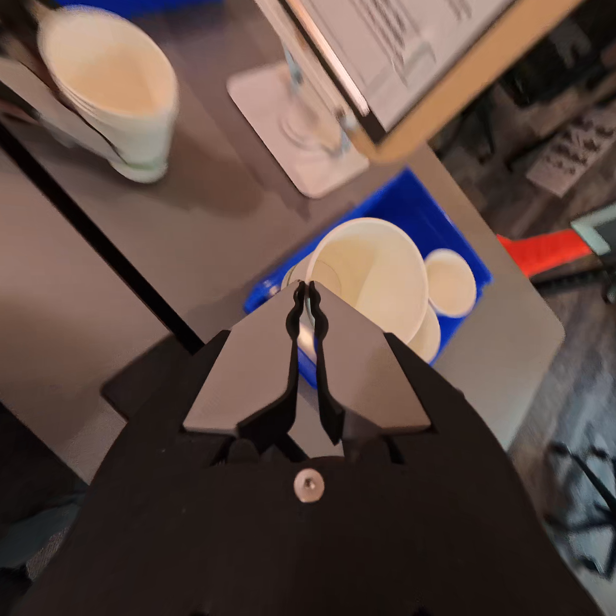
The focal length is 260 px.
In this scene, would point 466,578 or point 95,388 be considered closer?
point 466,578

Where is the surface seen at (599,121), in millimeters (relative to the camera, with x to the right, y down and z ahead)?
(1654, -1058, 1468)

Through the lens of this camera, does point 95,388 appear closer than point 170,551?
No

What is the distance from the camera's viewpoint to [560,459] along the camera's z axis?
1557mm

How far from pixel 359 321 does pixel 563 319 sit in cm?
245.9

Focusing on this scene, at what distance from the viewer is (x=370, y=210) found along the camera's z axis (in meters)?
0.43

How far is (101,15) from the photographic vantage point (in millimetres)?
214

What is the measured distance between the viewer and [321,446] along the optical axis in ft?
1.18

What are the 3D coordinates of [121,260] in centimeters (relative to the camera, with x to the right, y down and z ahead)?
(-23.5, -6.0, 32.5)

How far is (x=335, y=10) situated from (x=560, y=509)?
2.38 m

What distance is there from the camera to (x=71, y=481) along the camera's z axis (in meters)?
0.40

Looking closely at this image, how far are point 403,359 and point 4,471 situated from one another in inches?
23.17

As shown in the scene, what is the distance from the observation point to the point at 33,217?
298 mm

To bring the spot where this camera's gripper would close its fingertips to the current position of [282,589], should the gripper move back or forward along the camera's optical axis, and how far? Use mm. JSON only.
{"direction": "back", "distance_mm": 114}

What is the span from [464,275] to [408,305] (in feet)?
0.74

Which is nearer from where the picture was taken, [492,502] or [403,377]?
[492,502]

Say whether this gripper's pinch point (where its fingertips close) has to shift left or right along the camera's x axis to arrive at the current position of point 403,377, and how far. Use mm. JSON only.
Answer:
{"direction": "right", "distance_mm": 29}

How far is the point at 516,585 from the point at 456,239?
16.43 inches

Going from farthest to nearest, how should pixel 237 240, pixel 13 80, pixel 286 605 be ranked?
pixel 237 240 > pixel 13 80 > pixel 286 605

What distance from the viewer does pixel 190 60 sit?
0.40 metres

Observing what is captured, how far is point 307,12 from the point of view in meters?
0.27

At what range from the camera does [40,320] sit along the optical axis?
11.17 inches

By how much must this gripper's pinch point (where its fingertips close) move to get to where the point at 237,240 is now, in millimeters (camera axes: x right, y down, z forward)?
(-101, -83, 219)

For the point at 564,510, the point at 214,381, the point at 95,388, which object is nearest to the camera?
the point at 214,381

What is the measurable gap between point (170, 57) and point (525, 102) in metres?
1.81

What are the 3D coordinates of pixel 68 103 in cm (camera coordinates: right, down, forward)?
(-22.5, -19.2, 24.3)

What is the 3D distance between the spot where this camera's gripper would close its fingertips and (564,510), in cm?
233.1
